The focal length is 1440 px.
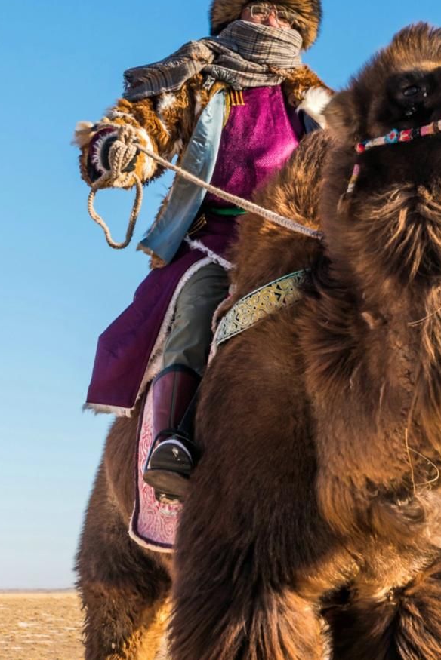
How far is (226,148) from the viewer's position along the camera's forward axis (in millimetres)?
6017

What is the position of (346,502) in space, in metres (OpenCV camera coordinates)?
(0.40, 0.55, 4.56)

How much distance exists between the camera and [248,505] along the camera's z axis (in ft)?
15.7

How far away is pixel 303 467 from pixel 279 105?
1.94m

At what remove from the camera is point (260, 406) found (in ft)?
16.0

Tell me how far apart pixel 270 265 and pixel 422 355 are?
0.99 m

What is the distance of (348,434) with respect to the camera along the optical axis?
4.48 metres

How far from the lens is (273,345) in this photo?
4920 mm

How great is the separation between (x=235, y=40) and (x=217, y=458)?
2.01 meters

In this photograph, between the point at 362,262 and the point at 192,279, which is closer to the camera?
the point at 362,262

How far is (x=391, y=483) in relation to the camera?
14.8ft

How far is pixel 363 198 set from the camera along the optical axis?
15.0 ft

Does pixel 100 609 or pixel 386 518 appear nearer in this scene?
pixel 386 518

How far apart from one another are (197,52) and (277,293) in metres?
1.38

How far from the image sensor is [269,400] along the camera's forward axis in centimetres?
486

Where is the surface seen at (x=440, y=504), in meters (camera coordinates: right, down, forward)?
(0.72, 0.57, 4.68)

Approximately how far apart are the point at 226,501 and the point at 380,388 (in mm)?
747

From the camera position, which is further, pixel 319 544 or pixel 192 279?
pixel 192 279

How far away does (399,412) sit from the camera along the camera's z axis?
14.3 ft

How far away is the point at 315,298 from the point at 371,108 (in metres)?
0.65

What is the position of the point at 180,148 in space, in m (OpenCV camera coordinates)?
(-0.17, -0.76, 6.00)
